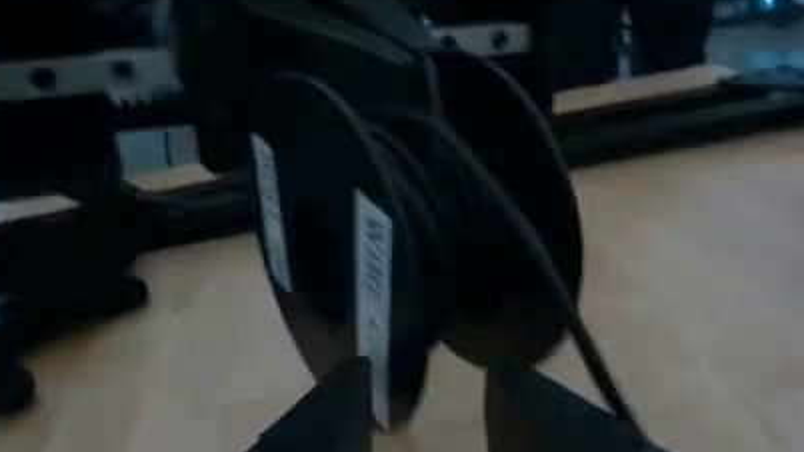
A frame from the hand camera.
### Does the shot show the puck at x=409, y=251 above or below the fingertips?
above

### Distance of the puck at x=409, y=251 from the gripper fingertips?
0.022 m

